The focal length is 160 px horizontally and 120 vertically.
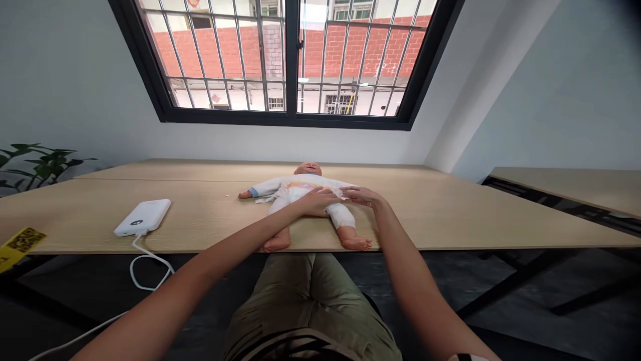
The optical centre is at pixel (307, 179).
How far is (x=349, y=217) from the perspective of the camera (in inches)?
15.27

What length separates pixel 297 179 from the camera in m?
0.52

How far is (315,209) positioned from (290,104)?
798 millimetres

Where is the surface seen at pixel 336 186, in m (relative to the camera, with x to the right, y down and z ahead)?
(0.098, 0.029, 0.529)

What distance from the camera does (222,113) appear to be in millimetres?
879

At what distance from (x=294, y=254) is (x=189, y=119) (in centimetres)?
104.8

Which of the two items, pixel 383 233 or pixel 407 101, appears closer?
pixel 383 233

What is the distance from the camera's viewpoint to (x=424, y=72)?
31.77 inches

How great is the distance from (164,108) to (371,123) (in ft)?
3.92

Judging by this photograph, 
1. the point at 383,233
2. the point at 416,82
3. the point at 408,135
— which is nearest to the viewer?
the point at 383,233

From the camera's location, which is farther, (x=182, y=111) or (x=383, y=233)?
(x=182, y=111)

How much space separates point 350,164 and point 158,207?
1.25 meters

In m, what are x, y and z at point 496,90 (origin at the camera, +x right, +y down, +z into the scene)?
(0.856, -0.527, 0.711)

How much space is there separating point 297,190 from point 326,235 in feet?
0.58

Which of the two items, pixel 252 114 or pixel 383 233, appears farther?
pixel 252 114

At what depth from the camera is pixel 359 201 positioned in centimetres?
48.5

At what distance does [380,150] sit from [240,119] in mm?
1017

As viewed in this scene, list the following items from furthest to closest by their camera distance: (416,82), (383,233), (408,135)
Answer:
1. (408,135)
2. (416,82)
3. (383,233)

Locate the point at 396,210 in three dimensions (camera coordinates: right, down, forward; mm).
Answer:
(629, 282, 1102)

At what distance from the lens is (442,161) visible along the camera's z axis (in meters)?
0.98

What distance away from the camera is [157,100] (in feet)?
2.66

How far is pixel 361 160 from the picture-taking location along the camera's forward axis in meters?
1.33

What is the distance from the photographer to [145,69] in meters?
0.74
